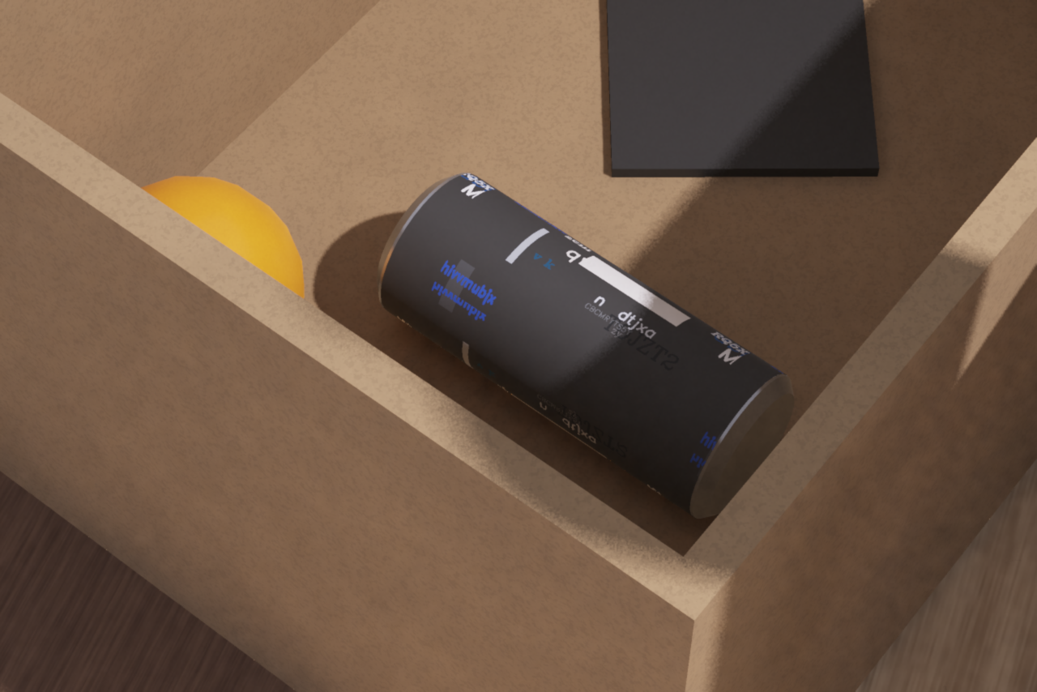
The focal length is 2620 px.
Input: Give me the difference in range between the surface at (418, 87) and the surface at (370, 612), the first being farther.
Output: Approximately 21.6 cm.
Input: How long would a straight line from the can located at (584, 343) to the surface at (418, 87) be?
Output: Approximately 15.8 cm.
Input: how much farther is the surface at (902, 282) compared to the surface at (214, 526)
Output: Approximately 13.8 cm.
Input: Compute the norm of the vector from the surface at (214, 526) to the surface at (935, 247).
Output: Approximately 28.4 cm.
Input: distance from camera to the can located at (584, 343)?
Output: Approximately 81.4 cm.
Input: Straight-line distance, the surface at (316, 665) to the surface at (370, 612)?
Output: Approximately 7.1 cm.
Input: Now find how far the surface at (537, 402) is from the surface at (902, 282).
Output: Approximately 14.2 cm.
